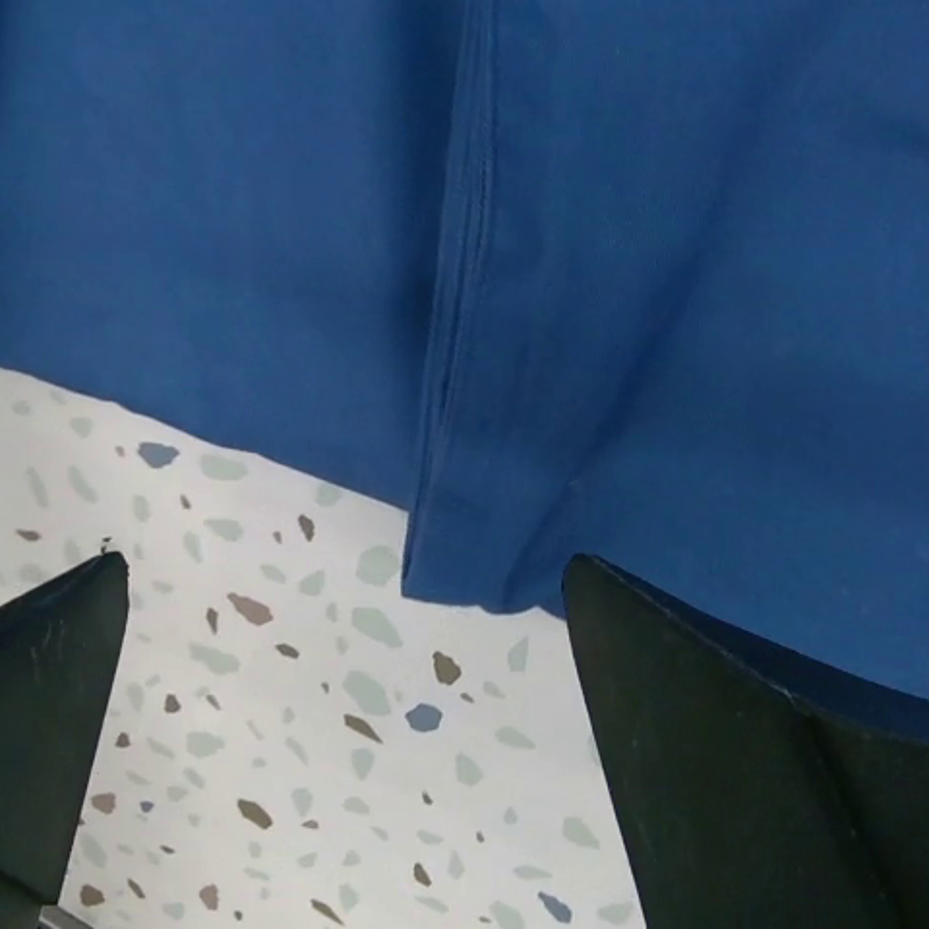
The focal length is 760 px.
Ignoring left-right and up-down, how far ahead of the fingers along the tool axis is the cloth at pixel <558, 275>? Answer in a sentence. The gripper's remaining advance to be level with the cloth at pixel <558, 275> is 0.091 metres.
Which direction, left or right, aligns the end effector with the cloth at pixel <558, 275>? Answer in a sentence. In this image, the cloth at pixel <558, 275> sits on the gripper's right.
